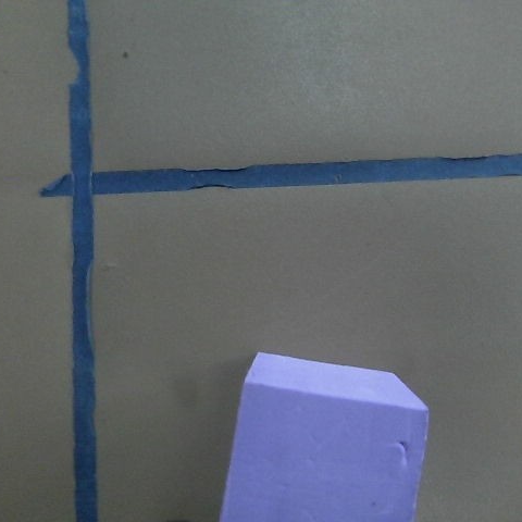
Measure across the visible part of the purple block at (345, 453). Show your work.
Actual span ≈ 6.0 cm
Edges: (234, 436), (422, 465)
Apparent span = sqrt((422 - 234)^2 + (465 - 436)^2) = 190 px
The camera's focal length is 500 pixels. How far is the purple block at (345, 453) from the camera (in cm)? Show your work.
Distance from the camera = focal length * actual span / apparent span = 500 * 6.0 / 190 = 15.8 cm
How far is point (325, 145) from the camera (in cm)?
22.4
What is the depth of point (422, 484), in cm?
21.8
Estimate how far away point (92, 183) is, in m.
0.22
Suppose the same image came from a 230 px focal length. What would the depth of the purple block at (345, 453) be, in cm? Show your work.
Distance from the camera = focal length * actual span / apparent span = 230 * 6.0 / 190 = 7.3 cm
